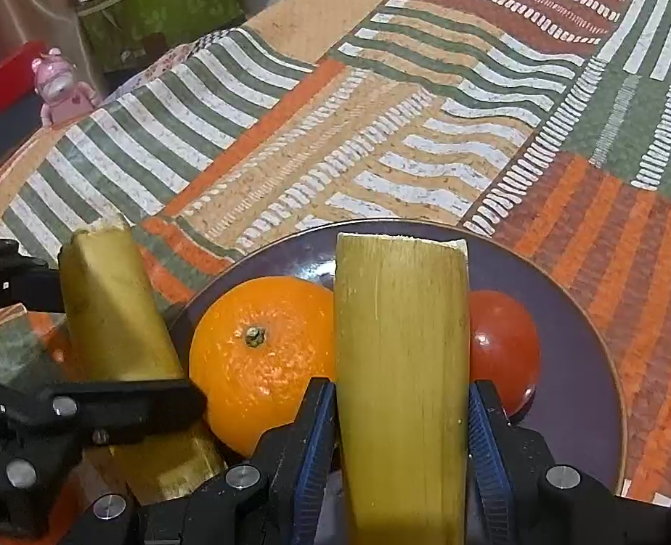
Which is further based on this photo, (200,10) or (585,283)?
(200,10)

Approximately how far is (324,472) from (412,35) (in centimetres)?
35.5

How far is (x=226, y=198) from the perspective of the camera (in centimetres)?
27.7

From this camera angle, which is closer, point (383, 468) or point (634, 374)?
point (383, 468)

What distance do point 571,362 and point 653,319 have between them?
5.5 cm

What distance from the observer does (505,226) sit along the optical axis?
21.9 cm

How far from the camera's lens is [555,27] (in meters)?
0.32

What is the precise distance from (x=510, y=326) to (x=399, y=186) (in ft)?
0.44

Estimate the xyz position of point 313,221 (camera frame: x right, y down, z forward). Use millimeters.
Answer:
(-12, -28, 244)

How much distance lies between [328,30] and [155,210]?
0.23 m

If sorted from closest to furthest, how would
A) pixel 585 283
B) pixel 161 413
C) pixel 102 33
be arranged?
pixel 161 413 → pixel 585 283 → pixel 102 33

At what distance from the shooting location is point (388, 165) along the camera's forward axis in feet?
0.89

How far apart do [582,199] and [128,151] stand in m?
0.32

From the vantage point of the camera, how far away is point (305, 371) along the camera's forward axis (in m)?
0.14

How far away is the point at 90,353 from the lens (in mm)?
142

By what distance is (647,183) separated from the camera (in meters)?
0.23

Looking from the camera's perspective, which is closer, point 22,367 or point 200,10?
point 22,367

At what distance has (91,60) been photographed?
1.37 meters

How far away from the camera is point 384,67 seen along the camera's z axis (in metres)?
0.33

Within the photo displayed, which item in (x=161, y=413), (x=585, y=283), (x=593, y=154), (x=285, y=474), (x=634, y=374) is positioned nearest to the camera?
(x=285, y=474)

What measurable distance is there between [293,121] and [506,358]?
250mm

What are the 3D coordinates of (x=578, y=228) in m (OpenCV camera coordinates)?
(0.128, -0.025, 0.214)

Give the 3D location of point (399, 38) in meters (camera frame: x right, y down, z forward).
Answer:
(0.049, -0.200, 0.344)
